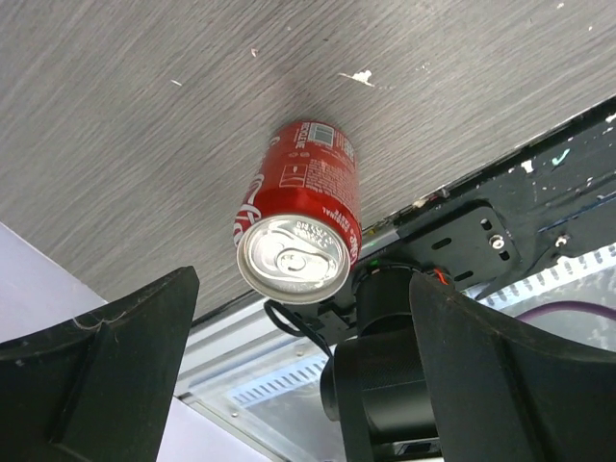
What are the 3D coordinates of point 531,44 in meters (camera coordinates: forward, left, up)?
(0.220, -0.132, 0.111)

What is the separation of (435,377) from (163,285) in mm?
91

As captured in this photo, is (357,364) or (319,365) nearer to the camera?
(357,364)

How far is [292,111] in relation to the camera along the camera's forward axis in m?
0.254

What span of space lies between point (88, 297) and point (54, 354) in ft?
1.203

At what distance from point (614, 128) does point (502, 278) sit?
13.3 cm

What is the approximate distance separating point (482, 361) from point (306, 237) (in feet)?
0.314

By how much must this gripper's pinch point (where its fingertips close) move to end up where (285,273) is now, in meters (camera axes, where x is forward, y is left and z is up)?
(0.033, 0.009, -0.003)

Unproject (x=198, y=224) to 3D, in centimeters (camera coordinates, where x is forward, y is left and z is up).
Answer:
(31.4, 9.1, 0.7)

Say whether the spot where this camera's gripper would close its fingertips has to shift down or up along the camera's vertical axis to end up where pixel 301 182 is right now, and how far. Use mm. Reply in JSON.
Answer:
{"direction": "up", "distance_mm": 40}

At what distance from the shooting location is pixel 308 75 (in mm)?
240

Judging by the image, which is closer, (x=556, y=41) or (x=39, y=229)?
(x=556, y=41)

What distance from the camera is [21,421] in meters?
0.060

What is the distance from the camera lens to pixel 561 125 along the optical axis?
24.7cm

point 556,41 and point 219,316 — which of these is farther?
point 219,316

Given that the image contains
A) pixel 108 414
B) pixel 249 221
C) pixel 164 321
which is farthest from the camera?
pixel 249 221

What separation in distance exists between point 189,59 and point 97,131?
0.301 feet

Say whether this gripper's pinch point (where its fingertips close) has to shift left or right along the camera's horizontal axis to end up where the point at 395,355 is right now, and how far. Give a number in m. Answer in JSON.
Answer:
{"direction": "right", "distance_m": 0.050}

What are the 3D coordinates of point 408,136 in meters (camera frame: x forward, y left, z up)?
(0.257, -0.069, 0.066)

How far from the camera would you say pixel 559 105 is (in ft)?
0.780

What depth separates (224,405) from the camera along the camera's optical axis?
0.464m

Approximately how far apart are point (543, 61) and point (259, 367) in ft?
1.218

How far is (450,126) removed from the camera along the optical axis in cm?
25.1

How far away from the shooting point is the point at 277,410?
0.462 meters

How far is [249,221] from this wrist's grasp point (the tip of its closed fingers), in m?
0.041

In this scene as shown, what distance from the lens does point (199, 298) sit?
0.365 meters

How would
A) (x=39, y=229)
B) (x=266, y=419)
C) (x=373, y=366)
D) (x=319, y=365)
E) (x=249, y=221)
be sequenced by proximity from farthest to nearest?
(x=266, y=419)
(x=319, y=365)
(x=39, y=229)
(x=373, y=366)
(x=249, y=221)
